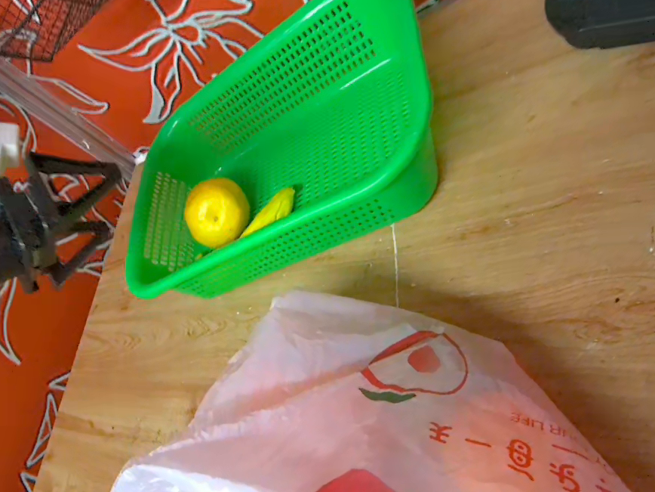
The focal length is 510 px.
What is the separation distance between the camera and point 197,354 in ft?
1.90

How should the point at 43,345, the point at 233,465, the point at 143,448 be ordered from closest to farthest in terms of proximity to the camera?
the point at 233,465, the point at 143,448, the point at 43,345

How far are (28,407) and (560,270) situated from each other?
73.1cm

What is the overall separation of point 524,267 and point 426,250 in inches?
3.08

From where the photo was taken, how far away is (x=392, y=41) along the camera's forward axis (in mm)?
578

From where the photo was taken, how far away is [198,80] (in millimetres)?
756

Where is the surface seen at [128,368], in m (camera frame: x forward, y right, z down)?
(0.651, -0.273, 0.158)

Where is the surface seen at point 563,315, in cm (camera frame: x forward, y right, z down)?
(39.0, 14.8, 4.4)

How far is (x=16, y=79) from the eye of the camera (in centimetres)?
75.6

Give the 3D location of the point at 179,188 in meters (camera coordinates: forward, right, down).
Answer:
(0.672, -0.205, -0.074)

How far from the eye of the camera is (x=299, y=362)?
1.155 feet

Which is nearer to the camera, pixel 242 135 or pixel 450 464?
pixel 450 464

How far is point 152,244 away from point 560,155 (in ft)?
1.37

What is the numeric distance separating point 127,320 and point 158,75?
0.36 meters

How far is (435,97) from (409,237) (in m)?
0.14

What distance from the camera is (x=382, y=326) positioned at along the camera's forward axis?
1.237 ft

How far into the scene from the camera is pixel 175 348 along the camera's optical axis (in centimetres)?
60.8

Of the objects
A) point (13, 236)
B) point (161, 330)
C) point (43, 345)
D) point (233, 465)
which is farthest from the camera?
point (43, 345)

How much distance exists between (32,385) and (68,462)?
0.16 metres

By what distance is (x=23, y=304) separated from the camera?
2.405 ft

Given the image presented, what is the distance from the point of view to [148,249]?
59.2 cm

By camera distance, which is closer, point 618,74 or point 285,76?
point 618,74

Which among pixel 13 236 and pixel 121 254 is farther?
pixel 121 254
